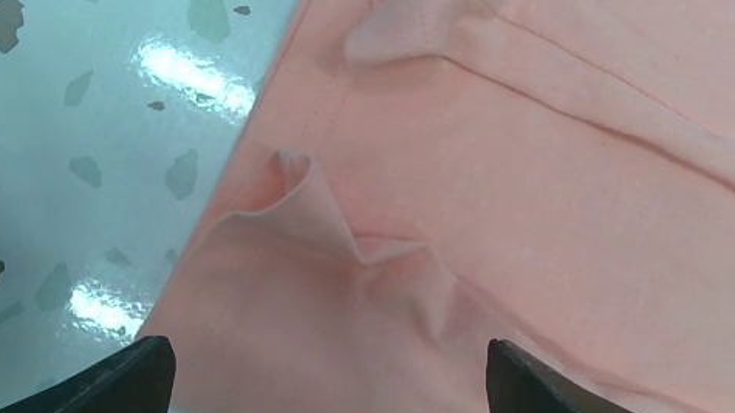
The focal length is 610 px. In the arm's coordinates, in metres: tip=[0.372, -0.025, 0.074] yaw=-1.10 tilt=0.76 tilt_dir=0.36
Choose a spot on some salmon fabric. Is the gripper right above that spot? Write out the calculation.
Salmon fabric: pixel (548, 127)
Spot straight below the gripper: (316, 307)
Gap right in the picture: about 0.082 m
Gap up in the picture: about 0.064 m
Picture right, in the arm's axes = (cos(yaw), sin(yaw)) = (cos(-1.10), sin(-1.10)) = (0.454, -0.891)
Picture up, in the arm's axes = (-sin(yaw), cos(yaw)) = (0.891, 0.454)
Move = gap right * picture right + gap up * picture up = 0.082 * (0.454, -0.891) + 0.064 * (0.891, 0.454) = (0.094, -0.044) m
New position = tip + move = (0.372, -0.025) + (0.094, -0.044) = (0.466, -0.069) m
Distance to move = sqrt(0.094^2 + (-0.044)^2) = 0.104 m
Lined up (within 0.02 m)? 0.104 >= 0.02, so no
